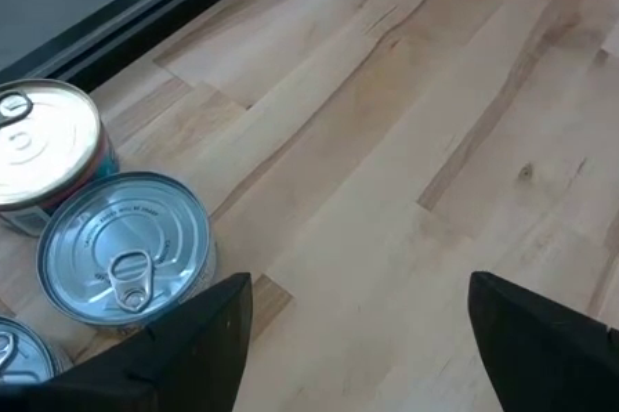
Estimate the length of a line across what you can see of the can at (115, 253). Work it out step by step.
Actual size ≈ 8.3 cm
Edge pixels: (45, 289), (203, 210)
Size in the image = √((203 - 45)² + (289 - 210)²) = 177 px
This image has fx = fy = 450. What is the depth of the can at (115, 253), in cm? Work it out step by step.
Depth = focal length × actual size / size in the image = 450 × 8.3 / 177 = 21.1 cm
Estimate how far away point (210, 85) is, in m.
0.32
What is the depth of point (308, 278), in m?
0.26
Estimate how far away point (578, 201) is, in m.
0.29
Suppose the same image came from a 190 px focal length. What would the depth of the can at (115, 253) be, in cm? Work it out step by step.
Depth = focal length × actual size / size in the image = 190 × 8.3 / 177 = 8.9 cm
